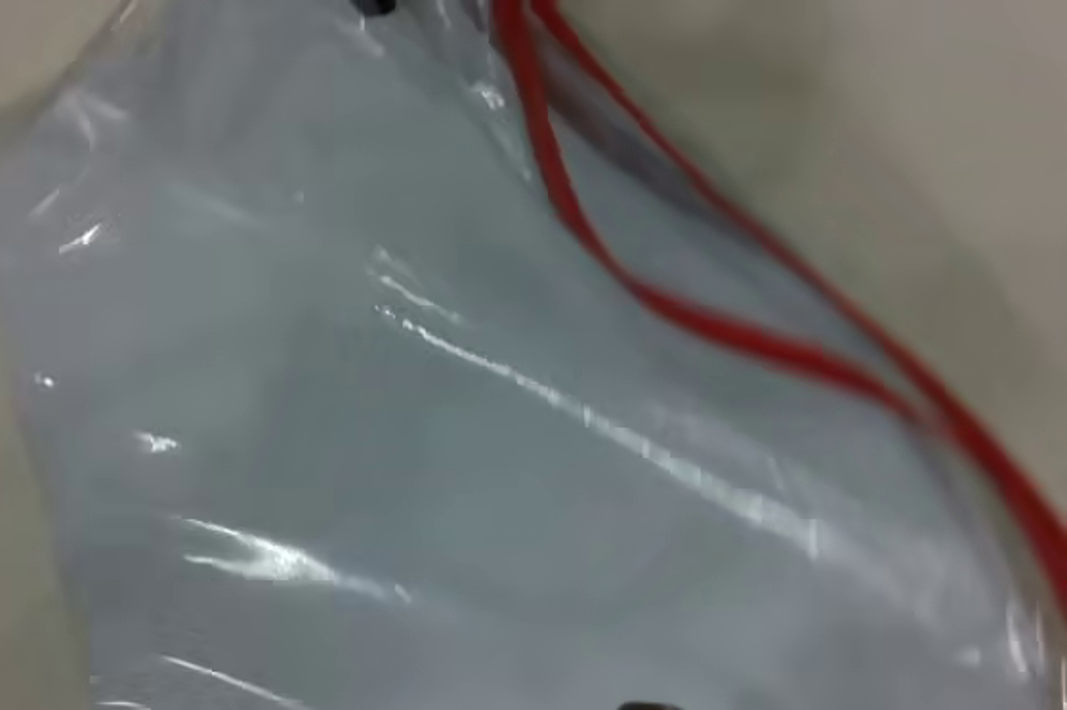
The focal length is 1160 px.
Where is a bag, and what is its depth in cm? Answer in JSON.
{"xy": [418, 573], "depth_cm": 29.2}
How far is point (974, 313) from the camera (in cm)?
27.0
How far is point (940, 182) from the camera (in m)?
0.278
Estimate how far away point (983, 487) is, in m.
0.262
